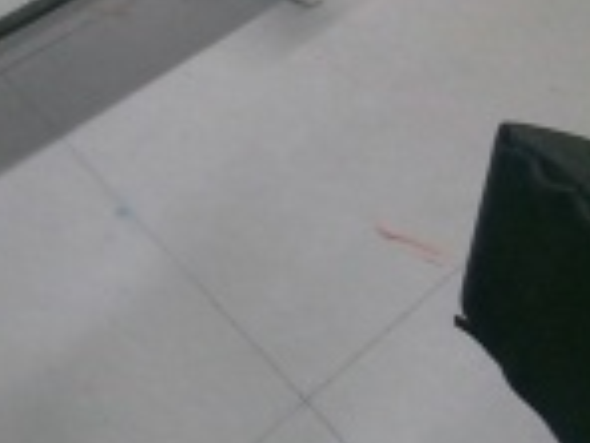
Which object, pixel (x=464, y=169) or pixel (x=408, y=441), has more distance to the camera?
pixel (x=464, y=169)
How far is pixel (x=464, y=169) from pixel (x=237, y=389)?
2.9 inches
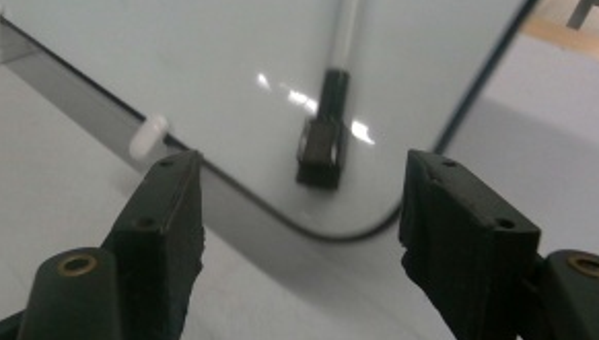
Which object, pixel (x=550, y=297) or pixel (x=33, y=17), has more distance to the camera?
pixel (x=33, y=17)
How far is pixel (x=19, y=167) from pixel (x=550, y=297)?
9.4 inches
